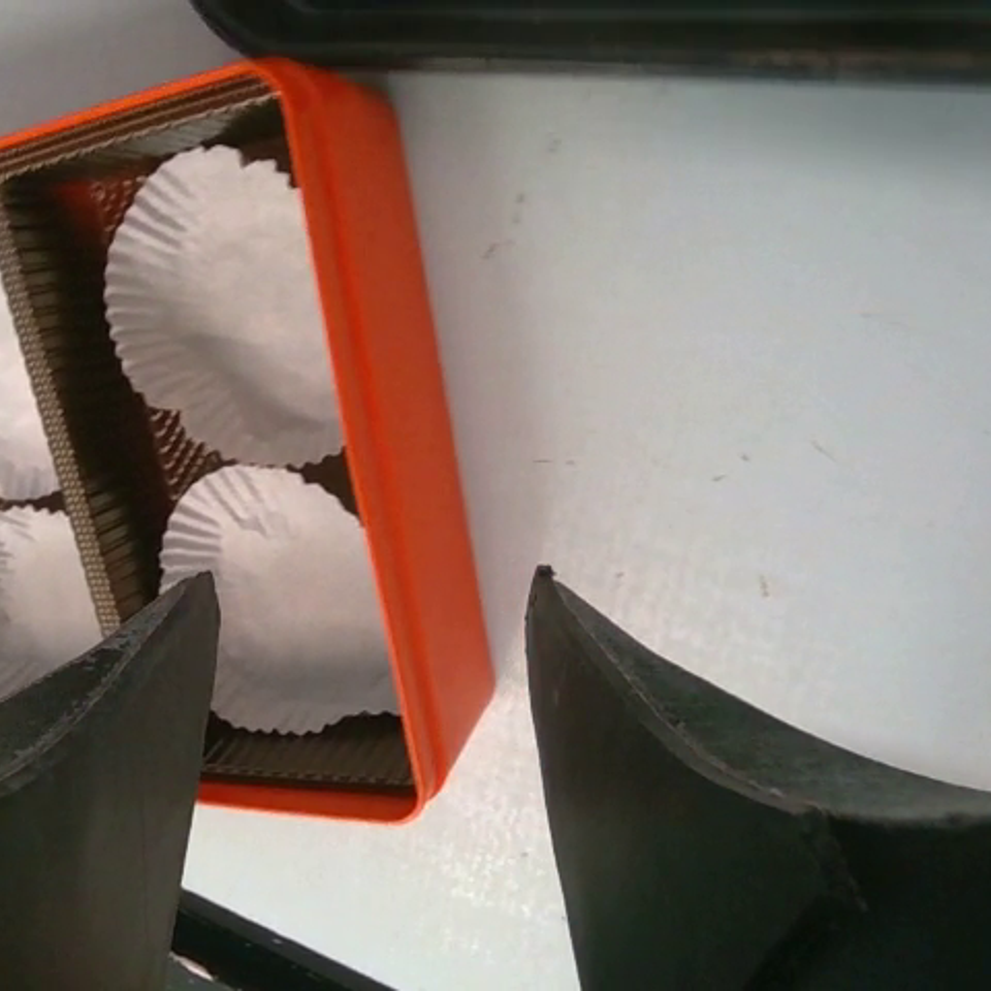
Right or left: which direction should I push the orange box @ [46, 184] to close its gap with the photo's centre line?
right
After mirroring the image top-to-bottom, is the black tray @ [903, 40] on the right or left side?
right
